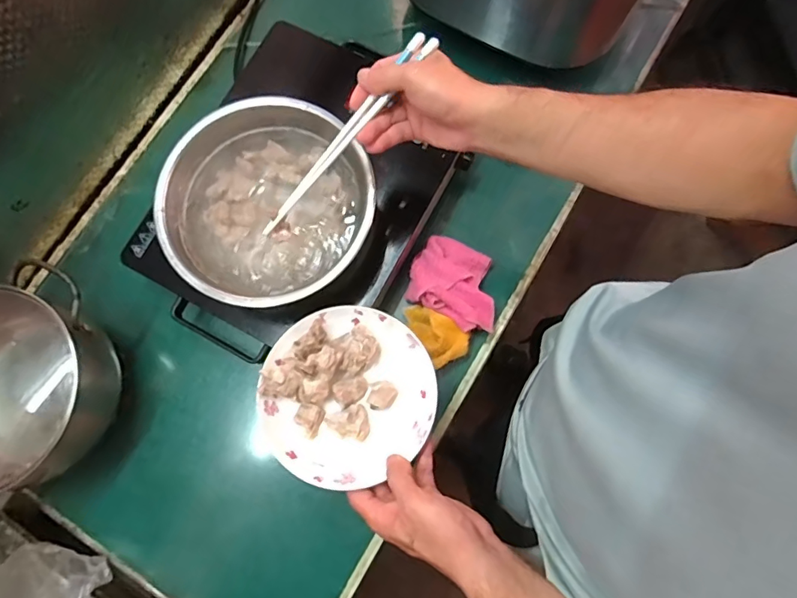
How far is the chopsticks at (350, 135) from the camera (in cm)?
46.5
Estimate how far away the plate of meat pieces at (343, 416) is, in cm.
48.7
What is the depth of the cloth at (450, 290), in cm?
60.8
